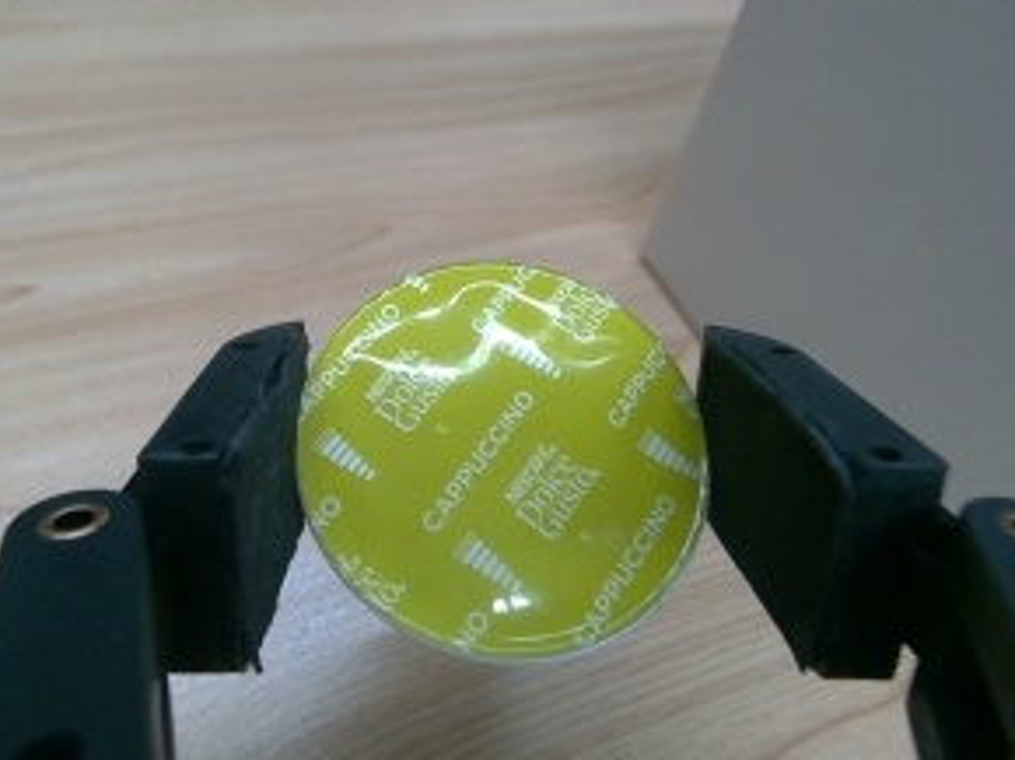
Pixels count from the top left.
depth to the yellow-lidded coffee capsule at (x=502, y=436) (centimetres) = 8.3
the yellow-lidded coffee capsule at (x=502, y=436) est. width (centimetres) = 4.5
